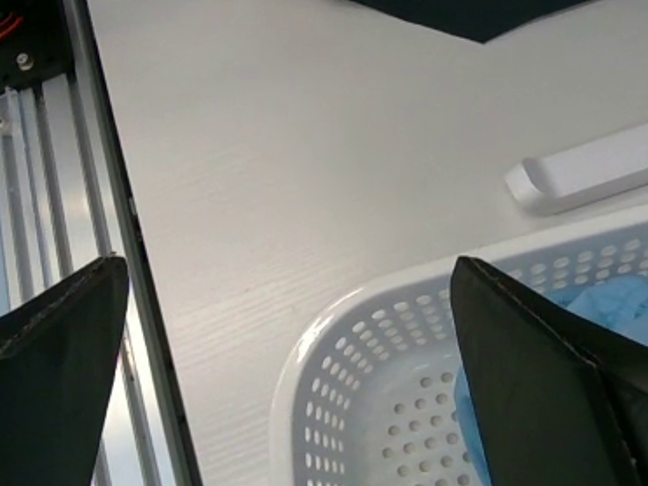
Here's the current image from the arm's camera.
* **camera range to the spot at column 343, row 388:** 36.8cm
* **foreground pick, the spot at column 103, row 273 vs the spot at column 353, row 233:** the spot at column 103, row 273
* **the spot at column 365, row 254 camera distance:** 43.1cm
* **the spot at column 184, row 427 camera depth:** 42.6cm
